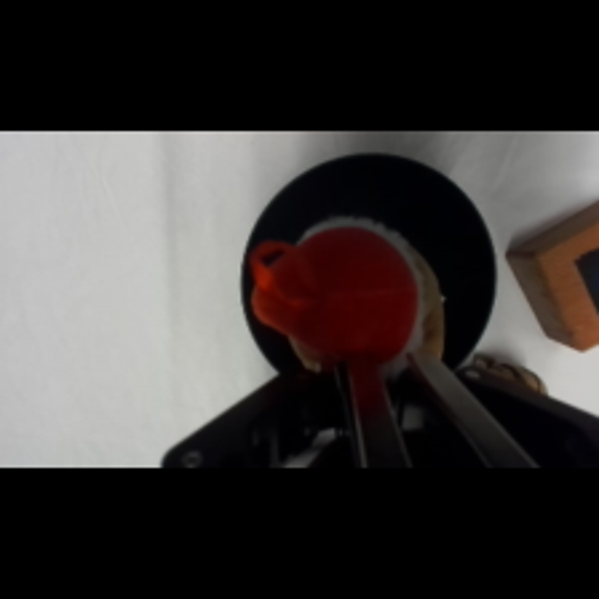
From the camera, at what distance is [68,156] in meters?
0.28

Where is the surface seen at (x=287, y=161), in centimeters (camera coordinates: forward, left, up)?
(27.3, 1.1, 12.0)

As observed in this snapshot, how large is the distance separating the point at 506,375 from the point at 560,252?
100mm

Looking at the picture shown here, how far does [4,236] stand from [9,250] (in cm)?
1.3

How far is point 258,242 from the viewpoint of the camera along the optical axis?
0.763 feet

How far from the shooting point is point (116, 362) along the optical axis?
0.31m

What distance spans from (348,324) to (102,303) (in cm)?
27.7

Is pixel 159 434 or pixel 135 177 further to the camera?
pixel 159 434

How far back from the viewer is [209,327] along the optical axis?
0.30 metres

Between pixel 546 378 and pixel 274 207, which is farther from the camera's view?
pixel 546 378

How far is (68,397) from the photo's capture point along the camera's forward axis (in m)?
0.32

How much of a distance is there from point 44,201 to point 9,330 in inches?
5.16

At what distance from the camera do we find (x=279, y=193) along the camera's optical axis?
220 mm

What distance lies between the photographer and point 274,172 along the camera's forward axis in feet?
0.90

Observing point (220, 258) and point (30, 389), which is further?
point (30, 389)

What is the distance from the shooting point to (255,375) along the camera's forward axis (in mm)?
307

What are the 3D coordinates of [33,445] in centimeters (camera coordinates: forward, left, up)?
(33.4, 27.6, -14.7)

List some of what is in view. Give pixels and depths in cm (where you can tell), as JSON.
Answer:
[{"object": "potato", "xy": [431, 314]}, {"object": "black bowl", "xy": [455, 233], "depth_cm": 23.6}]
